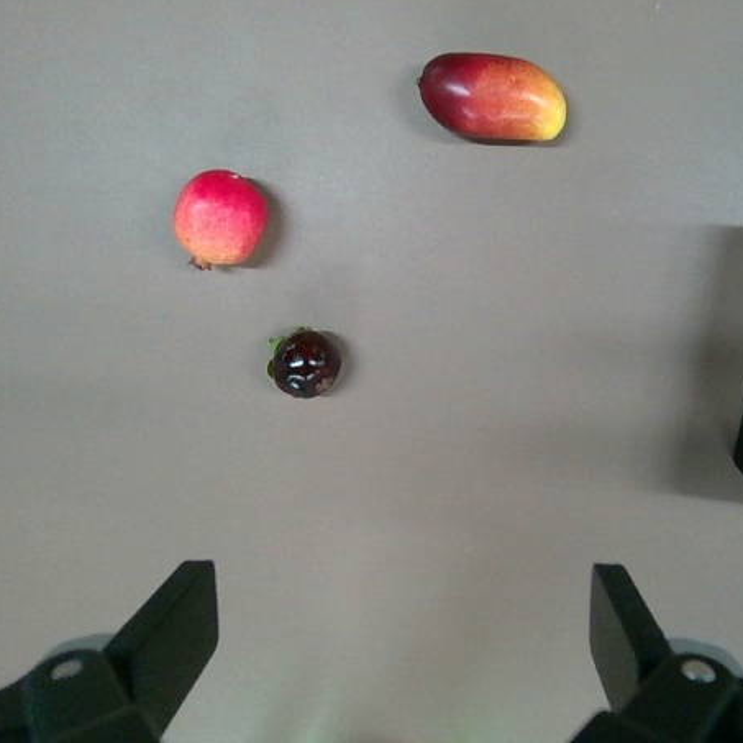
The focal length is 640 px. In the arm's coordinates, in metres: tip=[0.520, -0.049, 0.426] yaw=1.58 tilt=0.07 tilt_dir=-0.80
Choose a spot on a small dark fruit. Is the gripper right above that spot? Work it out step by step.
Small dark fruit: at (304, 364)
Where the gripper would land: (454, 360)
Offset right in the image: about -0.130 m
Offset up in the image: about 0.005 m
Image right, in the arm's axes = (cos(yaw), sin(yaw)) = (cos(1.58), sin(1.58)) = (-0.009, 1.000)
Image up, in the arm's axes = (-sin(yaw), cos(yaw)) = (-1.000, -0.009)
Move = offset right * image right + offset up * image up = -0.130 * (-0.009, 1.000) + 0.005 * (-1.000, -0.009) = (-0.004, -0.130) m
New position = tip + move = (0.520, -0.049) + (-0.004, -0.130) = (0.516, -0.179) m
Distance to move = sqrt((-0.004)^2 + (-0.130)^2) = 0.130 m
Lined up (within 0.02 m)? 0.130 >= 0.02, so no
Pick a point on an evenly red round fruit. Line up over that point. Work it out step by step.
Evenly red round fruit: at (220, 209)
Where the gripper would land: (454, 360)
Offset right in the image: about -0.186 m
Offset up in the image: about 0.138 m
Image right, in the arm's axes = (cos(yaw), sin(yaw)) = (cos(1.58), sin(1.58)) = (-0.009, 1.000)
Image up, in the arm's axes = (-sin(yaw), cos(yaw)) = (-1.000, -0.009)
Move = offset right * image right + offset up * image up = -0.186 * (-0.009, 1.000) + 0.138 * (-1.000, -0.009) = (-0.136, -0.187) m
New position = tip + move = (0.520, -0.049) + (-0.136, -0.187) = (0.384, -0.236) m
Distance to move = sqrt((-0.136)^2 + (-0.187)^2) = 0.231 m
Lined up to begin with (within 0.02 m)? 0.231 >= 0.02, so no
